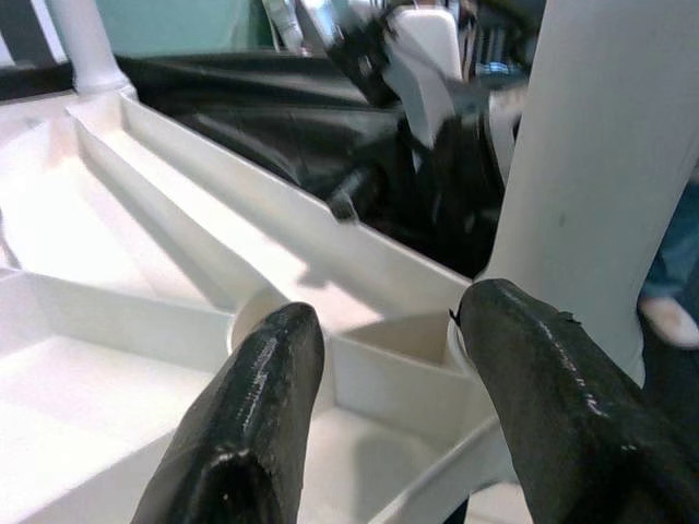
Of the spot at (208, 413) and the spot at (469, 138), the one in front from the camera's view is the spot at (208, 413).
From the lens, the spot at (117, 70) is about 50 cm away.
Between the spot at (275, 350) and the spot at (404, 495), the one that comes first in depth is the spot at (275, 350).
